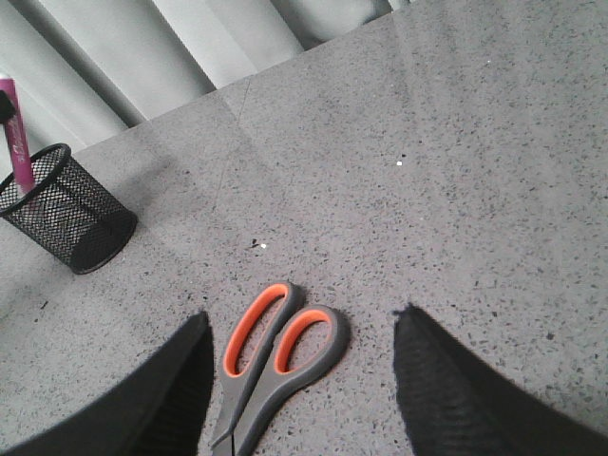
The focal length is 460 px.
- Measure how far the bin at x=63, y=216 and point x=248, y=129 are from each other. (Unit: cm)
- around 19.9 centimeters
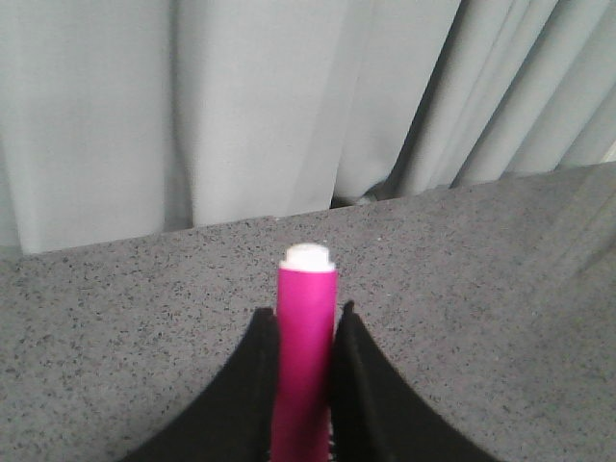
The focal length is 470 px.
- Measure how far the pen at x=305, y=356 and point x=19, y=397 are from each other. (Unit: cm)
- around 19.9 centimeters
